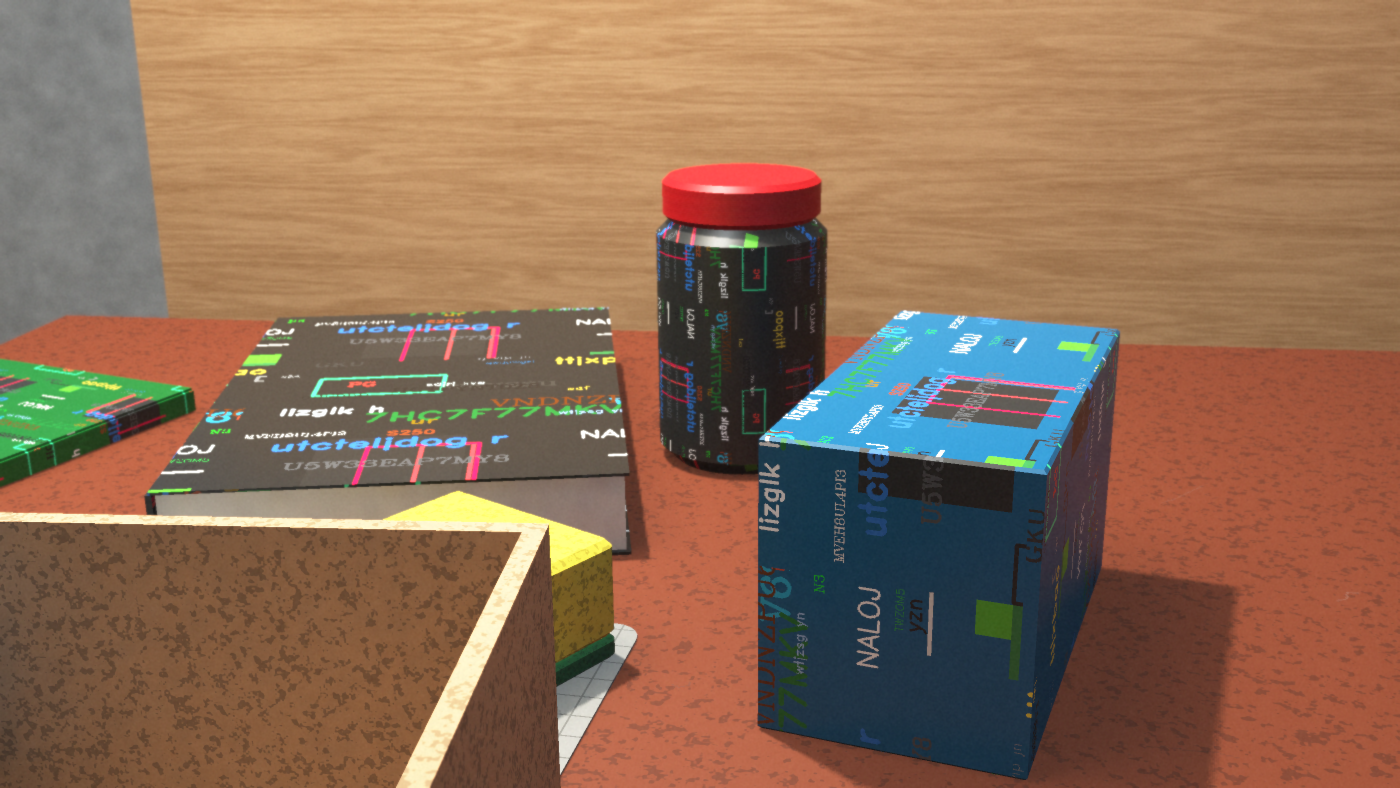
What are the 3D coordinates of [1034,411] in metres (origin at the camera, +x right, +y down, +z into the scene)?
(0.080, 0.004, 0.348)

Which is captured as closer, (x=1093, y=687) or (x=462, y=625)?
(x=462, y=625)

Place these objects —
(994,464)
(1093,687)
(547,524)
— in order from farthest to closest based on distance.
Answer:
(1093,687)
(994,464)
(547,524)

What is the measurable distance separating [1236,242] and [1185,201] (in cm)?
3.6

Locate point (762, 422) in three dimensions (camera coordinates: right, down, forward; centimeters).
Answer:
(2.2, 1.0, 51.2)

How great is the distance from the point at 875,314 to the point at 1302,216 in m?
0.232

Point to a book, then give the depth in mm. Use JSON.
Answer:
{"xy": [414, 421], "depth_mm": 498}

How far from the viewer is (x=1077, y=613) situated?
0.393 m

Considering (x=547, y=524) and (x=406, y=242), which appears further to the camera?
(x=406, y=242)

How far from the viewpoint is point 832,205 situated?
2.658 feet

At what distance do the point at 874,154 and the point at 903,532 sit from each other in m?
0.503

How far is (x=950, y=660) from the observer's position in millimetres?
330

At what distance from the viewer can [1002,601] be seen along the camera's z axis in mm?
321

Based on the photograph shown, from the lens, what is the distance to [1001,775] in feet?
1.096

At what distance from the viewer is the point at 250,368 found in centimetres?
56.2

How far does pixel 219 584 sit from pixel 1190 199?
62.7 centimetres

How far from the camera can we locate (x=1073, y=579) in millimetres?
375

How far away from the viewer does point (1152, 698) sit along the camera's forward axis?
36.7 cm
